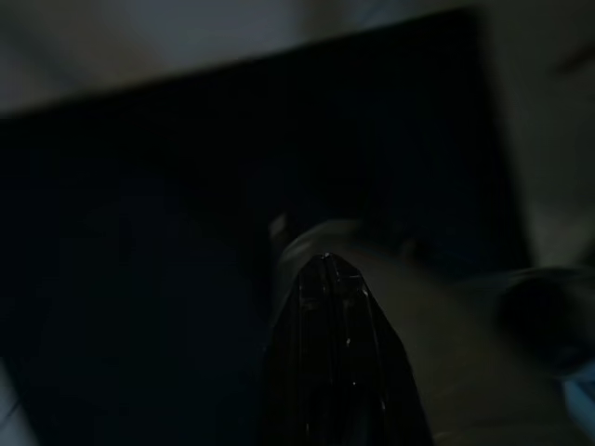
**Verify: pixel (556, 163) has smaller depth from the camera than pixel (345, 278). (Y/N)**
N

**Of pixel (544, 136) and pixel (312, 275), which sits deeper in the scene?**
pixel (544, 136)

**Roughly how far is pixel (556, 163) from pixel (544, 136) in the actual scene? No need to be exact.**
66 mm

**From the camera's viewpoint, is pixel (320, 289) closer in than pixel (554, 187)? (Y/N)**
Y

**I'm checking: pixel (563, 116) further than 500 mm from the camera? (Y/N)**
Y

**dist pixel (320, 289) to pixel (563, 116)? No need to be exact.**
962 mm

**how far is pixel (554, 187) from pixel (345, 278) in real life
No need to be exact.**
917 mm

